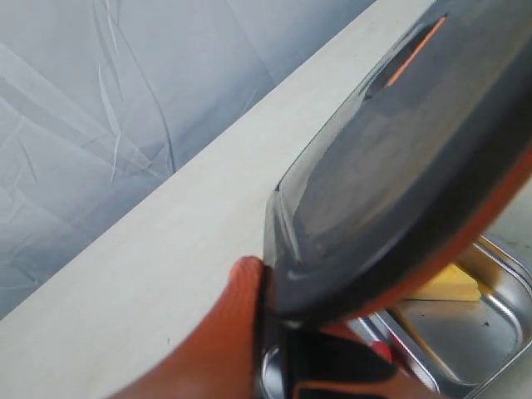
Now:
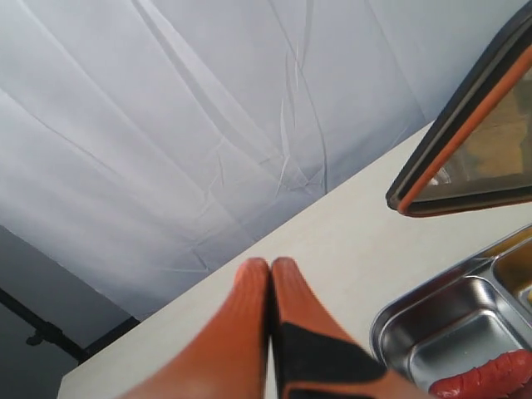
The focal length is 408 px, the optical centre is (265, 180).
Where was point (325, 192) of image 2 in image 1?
[173, 171]
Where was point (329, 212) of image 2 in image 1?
[175, 197]
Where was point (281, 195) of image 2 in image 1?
[119, 182]
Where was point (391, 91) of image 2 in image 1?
[232, 50]
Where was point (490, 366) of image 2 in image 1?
hidden
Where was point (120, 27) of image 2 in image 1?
out of view
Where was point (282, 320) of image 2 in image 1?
on the gripper
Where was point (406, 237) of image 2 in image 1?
[258, 220]
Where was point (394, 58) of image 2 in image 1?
[231, 11]
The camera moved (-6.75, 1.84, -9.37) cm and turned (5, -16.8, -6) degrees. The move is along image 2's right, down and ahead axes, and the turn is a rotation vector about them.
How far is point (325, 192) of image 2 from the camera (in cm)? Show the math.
Same point in image 1: (173, 171)
Lens distortion: small
Without the rotation = (173, 171) rotated by (-5, 16.8, 6) degrees = (294, 203)
Shift in x = 294 - 325 = -31 px
Pixels from centre = 294 - 265 = 29 px
Depth = (focal length * move right - pixels from centre * move ahead) / shift = (408 * (-6.75) - 29 * (-9.37)) / (-31) = (-2754 - (-271.73)) / (-31) = -2482.27 / (-31) = 80.1 cm
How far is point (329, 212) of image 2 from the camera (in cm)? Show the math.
Same point in image 1: (175, 197)
Lens distortion: small
Without the rotation = (175, 197) rotated by (-5, 16.8, 6) degrees = (293, 229)
Shift in x = 293 - 329 = -36 px
Pixels from centre = 293 - 265 = 28 px
Depth = (focal length * move right - pixels from centre * move ahead) / shift = (408 * (-6.75) - 28 * (-9.37)) / (-36) = (-2754 - (-262.36)) / (-36) = -2491.64 / (-36) = 69.2 cm
